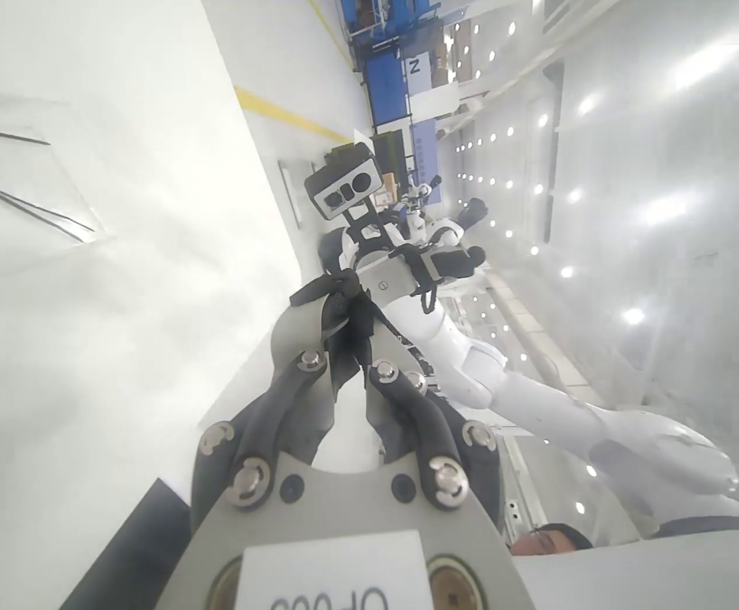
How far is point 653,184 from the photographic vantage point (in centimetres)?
371.0

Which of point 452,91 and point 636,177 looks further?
point 452,91

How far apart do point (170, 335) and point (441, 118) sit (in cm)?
712.0

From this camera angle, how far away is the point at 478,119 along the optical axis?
614.7cm

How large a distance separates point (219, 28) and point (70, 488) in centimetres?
208.4

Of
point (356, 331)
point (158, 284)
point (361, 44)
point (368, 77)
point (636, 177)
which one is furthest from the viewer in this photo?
point (368, 77)

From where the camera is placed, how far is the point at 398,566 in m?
0.047

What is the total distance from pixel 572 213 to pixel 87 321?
20.553 feet

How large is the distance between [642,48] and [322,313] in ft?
19.504

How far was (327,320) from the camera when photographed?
12.2cm

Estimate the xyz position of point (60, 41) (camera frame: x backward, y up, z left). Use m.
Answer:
(-0.199, 0.219, 0.258)

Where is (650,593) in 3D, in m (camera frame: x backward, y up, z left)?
(-0.264, -0.274, -0.264)

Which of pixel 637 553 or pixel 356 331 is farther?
pixel 637 553

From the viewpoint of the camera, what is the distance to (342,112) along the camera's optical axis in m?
3.524

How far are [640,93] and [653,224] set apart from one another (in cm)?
173.7

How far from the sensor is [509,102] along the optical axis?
566.7 cm

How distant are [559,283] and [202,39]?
6.408m

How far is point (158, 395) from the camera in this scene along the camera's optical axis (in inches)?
9.77

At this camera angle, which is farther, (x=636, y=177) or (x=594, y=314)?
(x=594, y=314)

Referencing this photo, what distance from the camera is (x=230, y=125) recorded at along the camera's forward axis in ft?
1.305

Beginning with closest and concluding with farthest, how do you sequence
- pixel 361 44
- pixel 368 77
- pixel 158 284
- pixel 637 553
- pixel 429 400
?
pixel 429 400 < pixel 158 284 < pixel 637 553 < pixel 361 44 < pixel 368 77

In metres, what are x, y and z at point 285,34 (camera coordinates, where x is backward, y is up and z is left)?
(-2.092, 2.238, 0.707)

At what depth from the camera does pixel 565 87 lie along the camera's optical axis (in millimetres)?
4576
